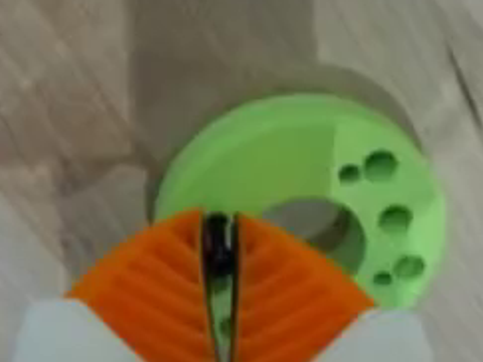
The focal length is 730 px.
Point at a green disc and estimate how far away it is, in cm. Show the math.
Pixel: (303, 189)
Opposite edges: (193, 137), (444, 231)
Span in the image = sqrt((444 - 193)**2 + (231 - 137)**2) = 268 px
True span ~ 8.0 cm
Distance = focal length * true span / span in the image = 730 * 8.0 / 268 = 21.8 cm
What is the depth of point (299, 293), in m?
0.170
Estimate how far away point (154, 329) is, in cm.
16.1
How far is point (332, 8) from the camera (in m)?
0.202
